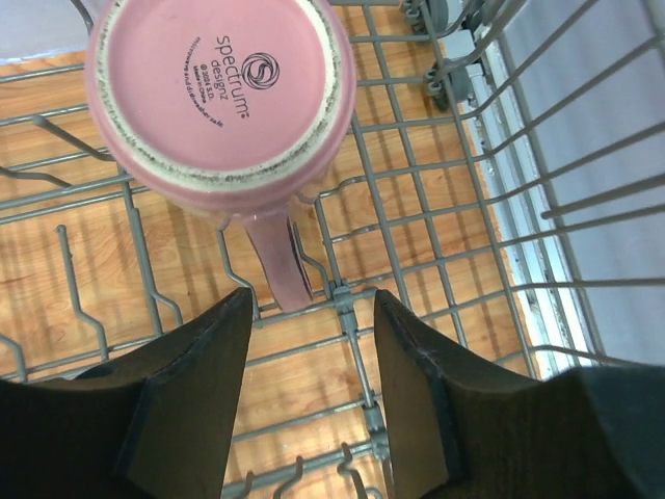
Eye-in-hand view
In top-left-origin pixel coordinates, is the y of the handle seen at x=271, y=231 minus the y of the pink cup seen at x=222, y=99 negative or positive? positive
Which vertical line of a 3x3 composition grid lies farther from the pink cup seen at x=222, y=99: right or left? right
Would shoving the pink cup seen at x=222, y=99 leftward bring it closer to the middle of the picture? no
